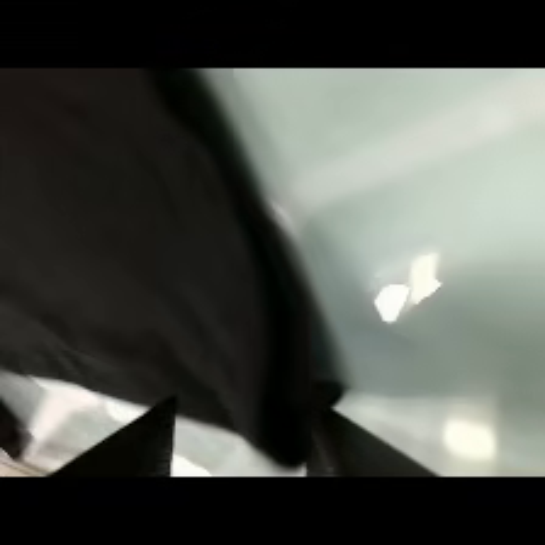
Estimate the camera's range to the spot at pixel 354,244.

Its depth is about 138mm.

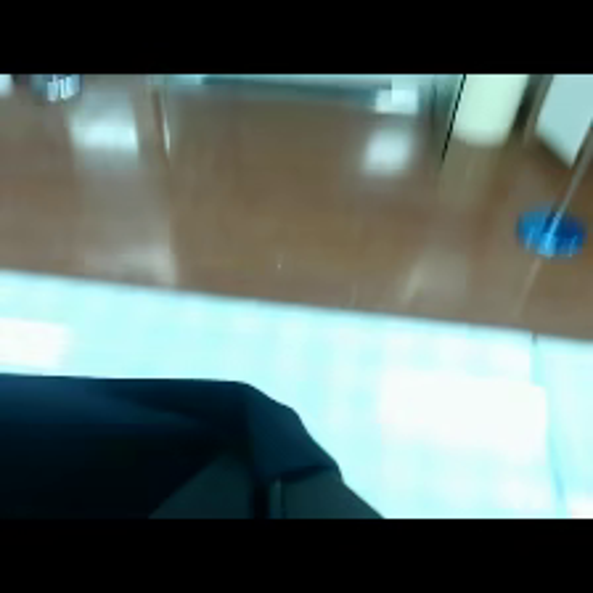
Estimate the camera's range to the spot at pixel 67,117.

Its depth is about 1213mm.

